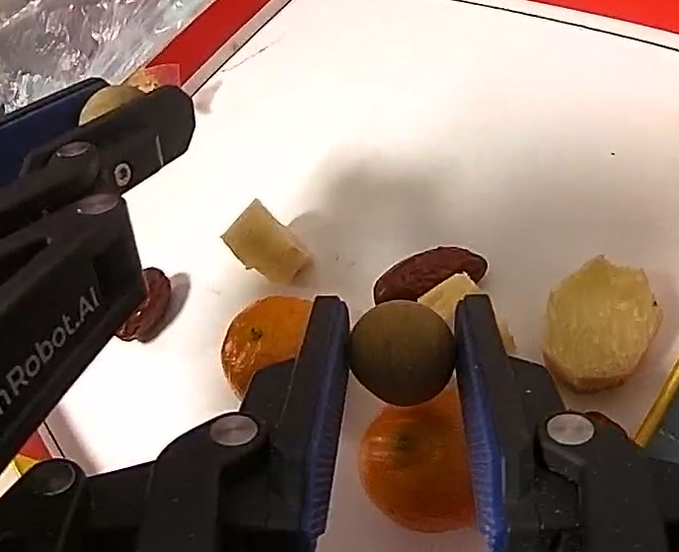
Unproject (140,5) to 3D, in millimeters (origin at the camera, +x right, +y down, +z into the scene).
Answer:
(-122, -154, 320)

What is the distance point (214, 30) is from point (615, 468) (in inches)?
11.19

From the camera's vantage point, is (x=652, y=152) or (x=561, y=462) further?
(x=652, y=152)

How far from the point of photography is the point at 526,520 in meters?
0.07

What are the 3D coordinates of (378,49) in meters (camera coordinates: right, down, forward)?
(0.016, -0.097, 0.250)

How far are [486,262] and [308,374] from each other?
8.7 centimetres

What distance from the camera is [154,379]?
21.3 centimetres

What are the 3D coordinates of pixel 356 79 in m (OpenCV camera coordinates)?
(0.007, -0.082, 0.246)

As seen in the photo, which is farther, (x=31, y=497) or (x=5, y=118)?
(x=5, y=118)

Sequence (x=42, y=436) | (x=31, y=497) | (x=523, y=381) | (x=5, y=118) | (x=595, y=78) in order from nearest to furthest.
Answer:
(x=31, y=497), (x=523, y=381), (x=5, y=118), (x=595, y=78), (x=42, y=436)

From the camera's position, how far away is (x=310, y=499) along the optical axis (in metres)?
0.08

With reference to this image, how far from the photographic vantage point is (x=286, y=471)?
0.270 feet

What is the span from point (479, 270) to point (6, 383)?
13.0 centimetres

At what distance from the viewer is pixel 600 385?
0.455 ft

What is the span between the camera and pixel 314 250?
0.21m

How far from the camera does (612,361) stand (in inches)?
5.16

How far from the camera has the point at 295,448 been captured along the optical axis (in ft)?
0.28

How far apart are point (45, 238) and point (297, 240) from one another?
120 mm

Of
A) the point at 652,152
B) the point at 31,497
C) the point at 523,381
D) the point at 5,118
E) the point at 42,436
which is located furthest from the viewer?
the point at 42,436

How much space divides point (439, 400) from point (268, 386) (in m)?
0.05

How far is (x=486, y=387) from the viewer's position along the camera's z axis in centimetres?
9.4

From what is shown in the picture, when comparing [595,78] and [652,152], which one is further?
[595,78]

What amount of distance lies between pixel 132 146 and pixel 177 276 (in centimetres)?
10.3
